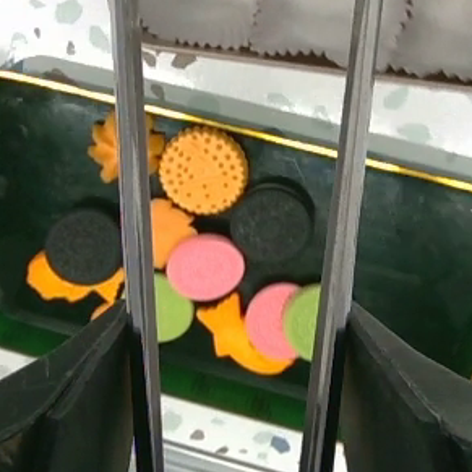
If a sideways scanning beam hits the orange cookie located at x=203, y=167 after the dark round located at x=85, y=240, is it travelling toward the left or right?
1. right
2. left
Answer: 1.
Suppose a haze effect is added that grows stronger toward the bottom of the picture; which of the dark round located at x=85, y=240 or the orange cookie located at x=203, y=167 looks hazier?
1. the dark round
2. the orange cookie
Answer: 1.
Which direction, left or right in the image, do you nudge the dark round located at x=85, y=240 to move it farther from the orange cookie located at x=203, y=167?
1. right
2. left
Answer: 2.
